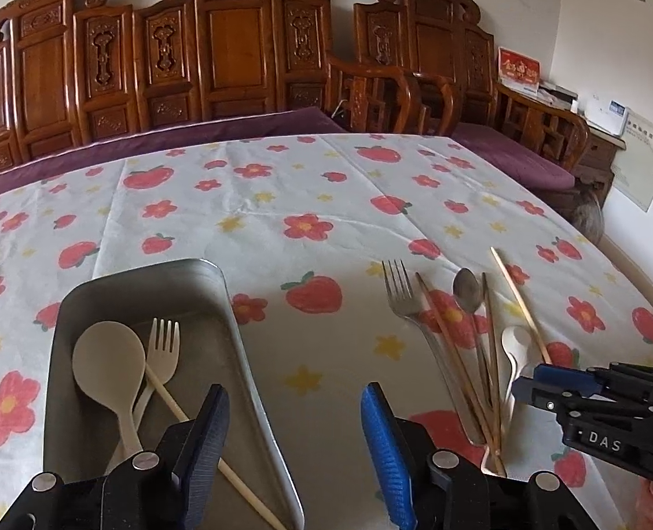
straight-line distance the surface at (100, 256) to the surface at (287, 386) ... 25.0 centimeters
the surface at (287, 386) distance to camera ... 23.0 centimeters
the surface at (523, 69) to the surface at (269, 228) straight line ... 172.9 centimeters
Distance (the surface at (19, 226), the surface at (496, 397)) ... 60.6 centimeters
